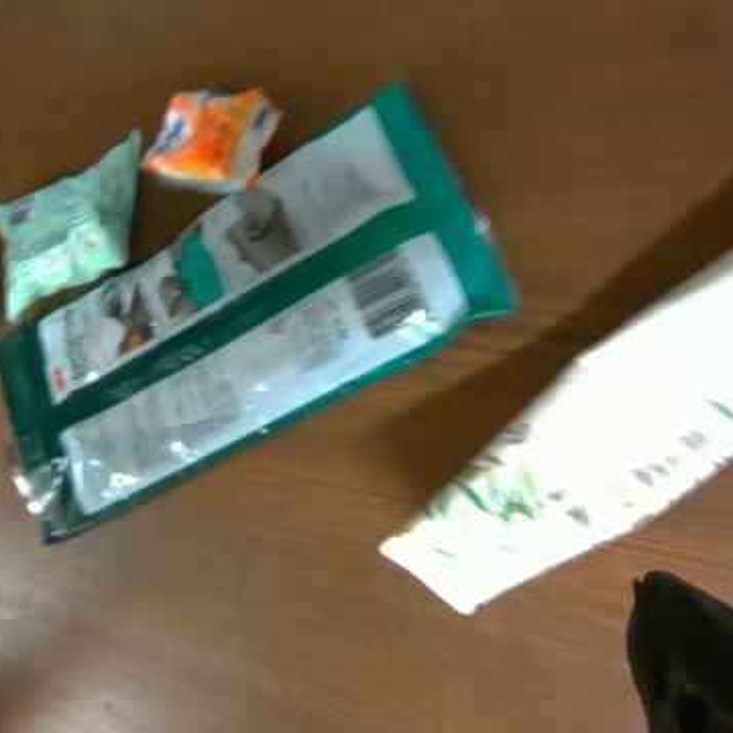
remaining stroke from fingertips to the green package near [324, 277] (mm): 248
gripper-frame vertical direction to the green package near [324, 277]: down
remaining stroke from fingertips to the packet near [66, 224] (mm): 314
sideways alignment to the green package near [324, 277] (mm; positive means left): -16
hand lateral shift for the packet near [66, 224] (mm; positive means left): +134
